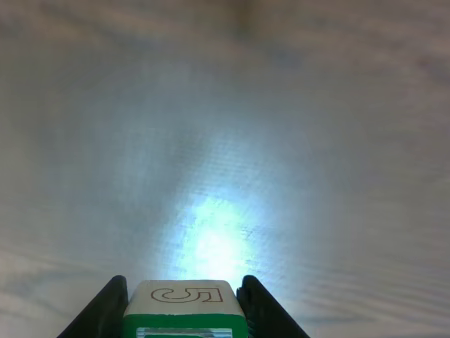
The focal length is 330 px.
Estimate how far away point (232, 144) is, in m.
0.205
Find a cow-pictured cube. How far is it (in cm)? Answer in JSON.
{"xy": [183, 320], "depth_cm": 7.3}
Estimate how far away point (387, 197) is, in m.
0.207
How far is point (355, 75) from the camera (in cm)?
17.8
